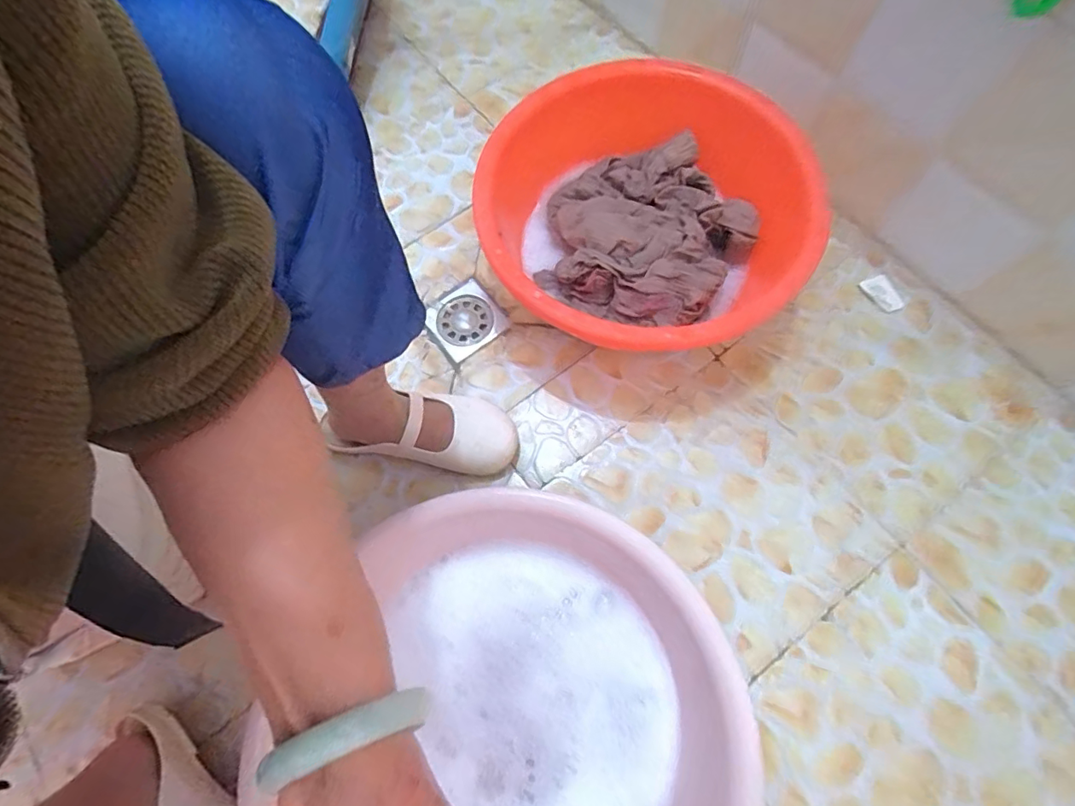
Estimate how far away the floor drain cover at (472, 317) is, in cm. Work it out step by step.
Edge pixels: (433, 342), (491, 297)
Actual span: about 10.2 cm
Apparent span = sqrt((491 - 433)^2 + (342 - 297)^2) = 73 px
Focal length: about 510 px
Depth = focal length * actual span / apparent span = 510 * 10.2 / 73 = 71.3 cm
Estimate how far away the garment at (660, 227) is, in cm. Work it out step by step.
Edge pixels: (546, 227), (760, 227)
Actual span: about 29.3 cm
Apparent span = 760 - 546 = 214 px
Depth = focal length * actual span / apparent span = 510 * 29.3 / 214 = 69.8 cm
